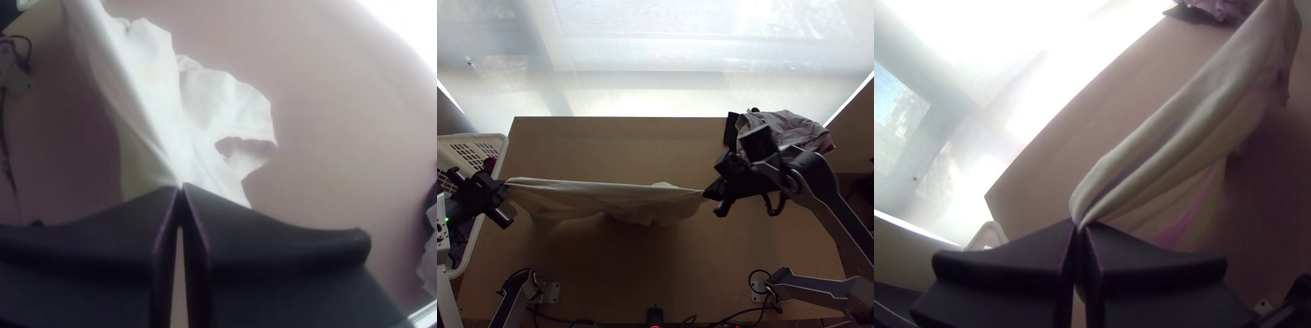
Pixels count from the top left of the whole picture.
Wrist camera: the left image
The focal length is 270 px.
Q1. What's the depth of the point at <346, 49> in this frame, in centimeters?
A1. I'd estimate 39.1 centimeters.

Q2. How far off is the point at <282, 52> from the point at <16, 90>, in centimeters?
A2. Around 52.8 centimeters.

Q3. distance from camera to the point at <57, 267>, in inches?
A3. Depth: 1.5 inches.

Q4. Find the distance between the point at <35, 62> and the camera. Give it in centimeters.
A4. About 46.2 centimeters from the camera.

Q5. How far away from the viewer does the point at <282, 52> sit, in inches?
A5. Maybe 15.8 inches.

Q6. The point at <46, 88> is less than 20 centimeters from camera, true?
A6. Nope.

